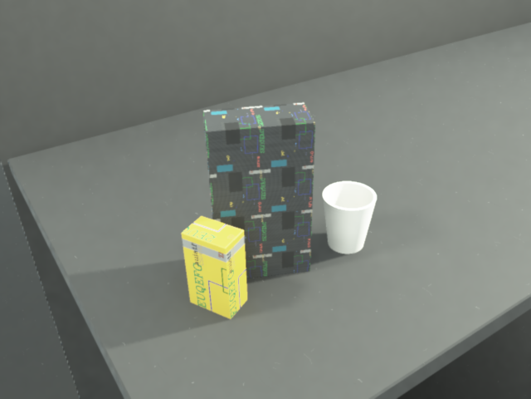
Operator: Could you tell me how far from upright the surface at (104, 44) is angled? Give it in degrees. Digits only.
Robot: 0
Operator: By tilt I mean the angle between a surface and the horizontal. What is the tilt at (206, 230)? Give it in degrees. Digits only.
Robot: 0
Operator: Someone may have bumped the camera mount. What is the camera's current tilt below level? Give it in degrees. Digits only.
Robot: 33
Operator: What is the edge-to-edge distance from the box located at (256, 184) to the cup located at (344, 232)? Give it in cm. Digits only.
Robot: 3
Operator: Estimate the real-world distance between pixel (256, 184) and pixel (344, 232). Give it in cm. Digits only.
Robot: 15
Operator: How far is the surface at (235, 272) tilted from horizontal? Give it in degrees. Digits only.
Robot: 90
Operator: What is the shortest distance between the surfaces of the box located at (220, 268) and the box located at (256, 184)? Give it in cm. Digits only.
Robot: 1
